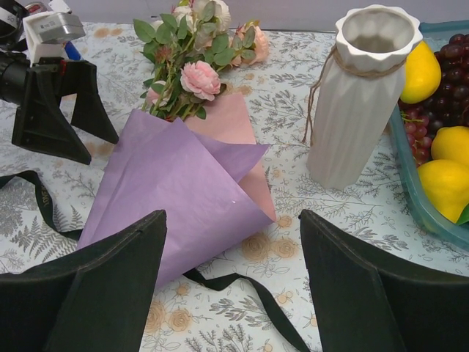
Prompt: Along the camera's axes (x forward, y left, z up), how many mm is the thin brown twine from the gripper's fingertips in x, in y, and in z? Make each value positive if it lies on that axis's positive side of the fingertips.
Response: (118, -95, 136)

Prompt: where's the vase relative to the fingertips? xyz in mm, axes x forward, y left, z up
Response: (123, -137, 156)

